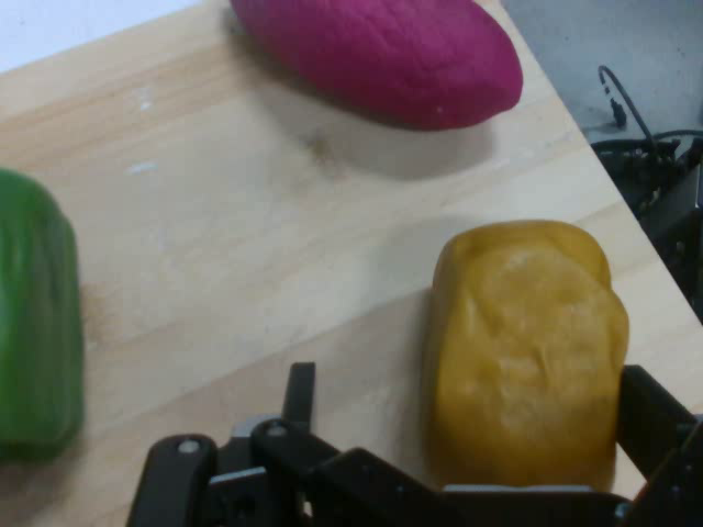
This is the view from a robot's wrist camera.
- What is the depth value of the green bell pepper @ x=33, y=331 (centimetres)?
- Depth: 16.4 cm.
- Range to the magenta sweet potato @ x=386, y=55 (centimetres)?
- It's roughly 22.1 cm from the lens.
- Has the spot at x=438, y=222 got more than 19 cm of space between it and the camera?
- yep
